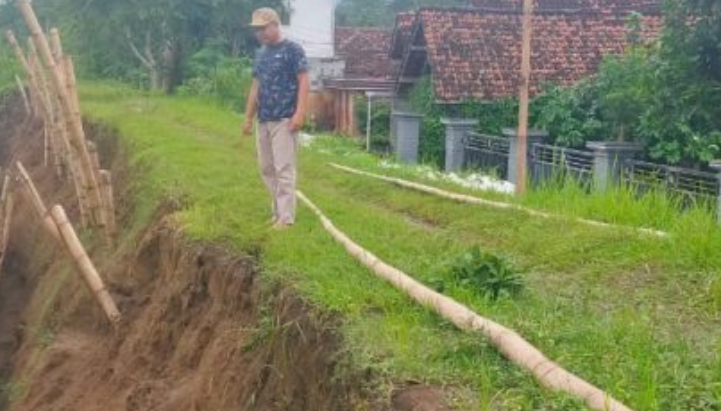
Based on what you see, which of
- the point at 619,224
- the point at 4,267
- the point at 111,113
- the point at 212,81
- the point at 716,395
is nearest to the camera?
the point at 716,395

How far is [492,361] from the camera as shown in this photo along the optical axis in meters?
4.45

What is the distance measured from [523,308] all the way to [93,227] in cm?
687

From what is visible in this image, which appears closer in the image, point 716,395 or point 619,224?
point 716,395

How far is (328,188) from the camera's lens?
11.0 metres

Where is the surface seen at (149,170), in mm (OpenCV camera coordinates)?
(-2486, -414, 11955)

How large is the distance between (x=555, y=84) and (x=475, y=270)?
45.8 feet

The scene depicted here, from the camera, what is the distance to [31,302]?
11231 mm

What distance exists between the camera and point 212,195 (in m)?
9.60

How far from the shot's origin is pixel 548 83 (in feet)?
62.4

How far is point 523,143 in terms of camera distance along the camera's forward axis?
1112 centimetres

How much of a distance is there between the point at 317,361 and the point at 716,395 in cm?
198

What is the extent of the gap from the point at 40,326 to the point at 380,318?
19.3ft

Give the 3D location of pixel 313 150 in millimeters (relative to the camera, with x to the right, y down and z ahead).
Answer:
(-706, -821, 15500)

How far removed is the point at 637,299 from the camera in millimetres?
5506

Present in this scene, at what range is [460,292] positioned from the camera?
5.38 meters

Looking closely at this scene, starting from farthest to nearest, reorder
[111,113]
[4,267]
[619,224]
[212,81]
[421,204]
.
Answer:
[212,81], [111,113], [4,267], [421,204], [619,224]

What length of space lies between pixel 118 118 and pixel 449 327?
1332cm

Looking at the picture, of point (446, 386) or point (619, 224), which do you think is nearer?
point (446, 386)

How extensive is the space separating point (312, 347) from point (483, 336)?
106cm

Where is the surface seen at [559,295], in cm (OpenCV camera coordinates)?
(106, 48, 556)

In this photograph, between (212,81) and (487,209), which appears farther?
(212,81)

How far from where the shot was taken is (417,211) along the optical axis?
29.7 feet
